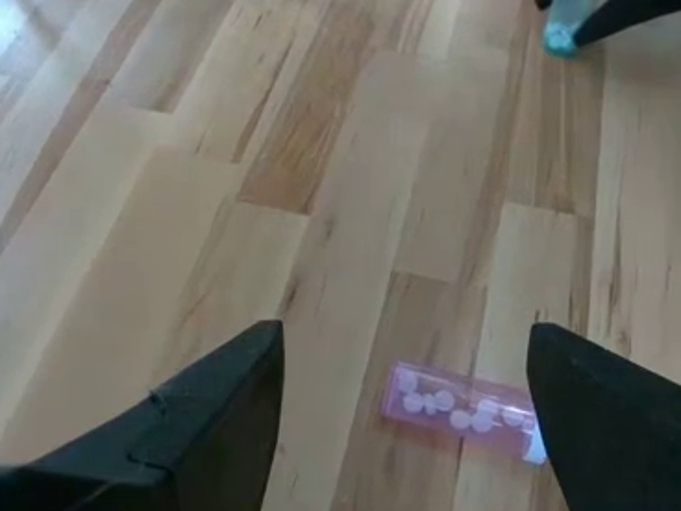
1. Report the point-to-point distance between the pink bottle at pixel (x=461, y=408) and pixel (x=330, y=67).
201 millimeters
2. The pink bottle at pixel (x=461, y=408) — depth?
237 millimeters
3. distance camera pixel (x=458, y=395)
240 millimeters
4. What's the 3D distance pixel (x=372, y=273) to pixel (x=378, y=150)?
71 millimeters
5. farther from camera: pixel (x=330, y=67) or pixel (x=269, y=291)?
pixel (x=330, y=67)
